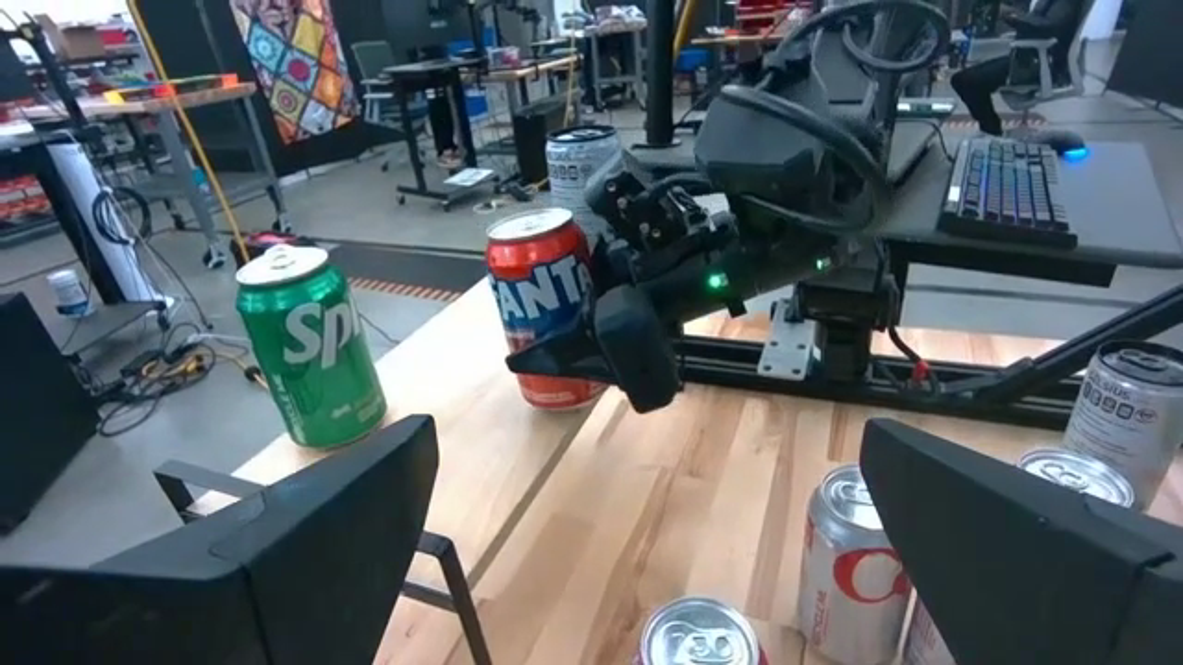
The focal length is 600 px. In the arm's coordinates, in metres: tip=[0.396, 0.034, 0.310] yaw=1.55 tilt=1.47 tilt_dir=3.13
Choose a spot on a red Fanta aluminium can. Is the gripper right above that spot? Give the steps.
Red Fanta aluminium can: pixel (536, 252)
Where the gripper would land: below the picture
Offset right in the picture: about -0.049 m
Offset up in the picture: about 0.247 m
Picture right, in the arm's axes = (cos(yaw), sin(yaw)) = (cos(1.55), sin(1.55)) = (0.021, 1.000)
Picture up, in the arm's axes = (-sin(yaw), cos(yaw)) = (-1.000, 0.021)
Move = offset right * picture right + offset up * picture up = -0.049 * (0.021, 1.000) + 0.247 * (-1.000, 0.021) = (-0.248, -0.044) m
New position = tip + move = (0.396, 0.034) + (-0.248, -0.044) = (0.148, -0.010) m
Length of the move = sqrt((-0.248)^2 + (-0.044)^2) = 0.252 m
Lined up (within 0.02 m)? 0.252 >= 0.02, so no
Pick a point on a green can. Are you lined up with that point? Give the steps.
Green can: pixel (298, 311)
Where the gripper would land: below the picture
Offset right in the picture: about -0.189 m
Offset up in the picture: about 0.225 m
Picture right, in the arm's axes = (cos(yaw), sin(yaw)) = (cos(1.55), sin(1.55)) = (0.021, 1.000)
Picture up, in the arm's axes = (-sin(yaw), cos(yaw)) = (-1.000, 0.021)
Move = offset right * picture right + offset up * picture up = -0.189 * (0.021, 1.000) + 0.225 * (-1.000, 0.021) = (-0.229, -0.184) m
New position = tip + move = (0.396, 0.034) + (-0.229, -0.184) = (0.167, -0.150) m
Length of the move = sqrt((-0.229)^2 + (-0.184)^2) = 0.294 m
Lined up (within 0.02 m)? 0.294 >= 0.02, so no
